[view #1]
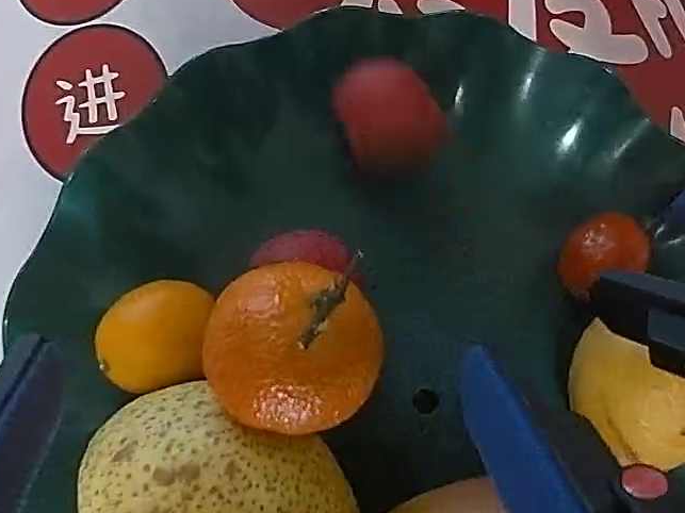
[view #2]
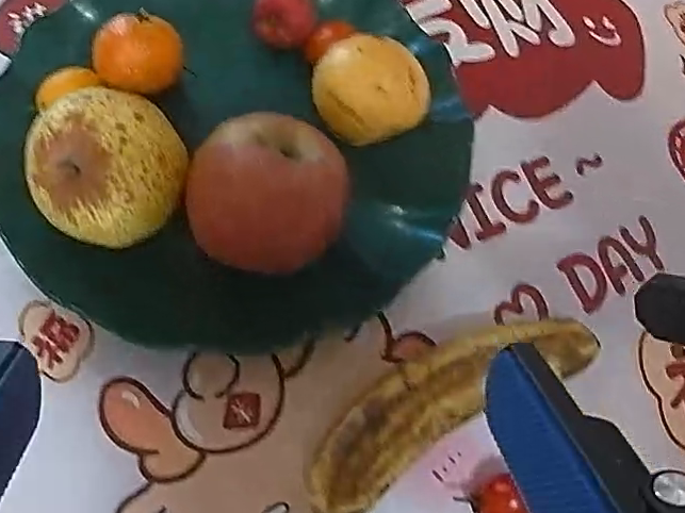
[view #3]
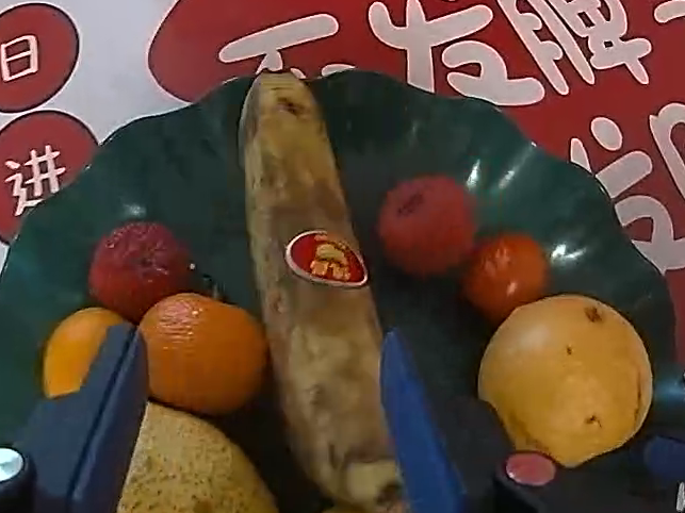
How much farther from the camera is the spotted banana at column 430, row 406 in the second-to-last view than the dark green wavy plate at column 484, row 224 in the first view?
0.033 m
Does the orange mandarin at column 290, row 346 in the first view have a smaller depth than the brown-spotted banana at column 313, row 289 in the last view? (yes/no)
Yes
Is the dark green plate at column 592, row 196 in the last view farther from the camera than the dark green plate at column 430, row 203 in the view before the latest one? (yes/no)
No
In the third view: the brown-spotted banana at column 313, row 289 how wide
0.033 m
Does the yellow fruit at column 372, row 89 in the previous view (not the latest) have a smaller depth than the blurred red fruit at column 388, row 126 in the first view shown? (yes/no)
No
